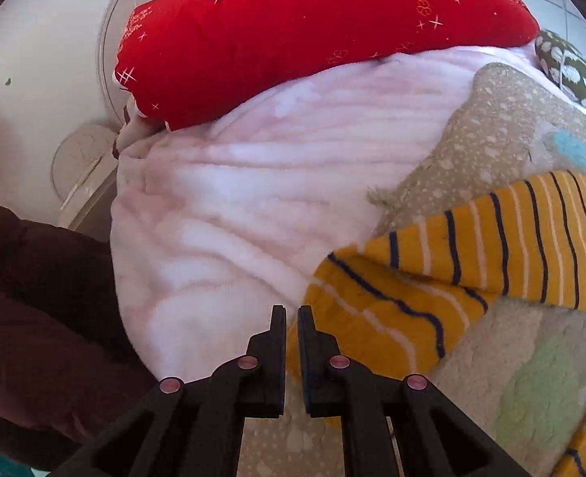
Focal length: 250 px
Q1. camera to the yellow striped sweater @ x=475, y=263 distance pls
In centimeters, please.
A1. 12.4 cm

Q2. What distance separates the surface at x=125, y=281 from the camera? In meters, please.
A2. 0.217 m

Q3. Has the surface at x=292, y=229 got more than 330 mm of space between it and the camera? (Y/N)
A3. N

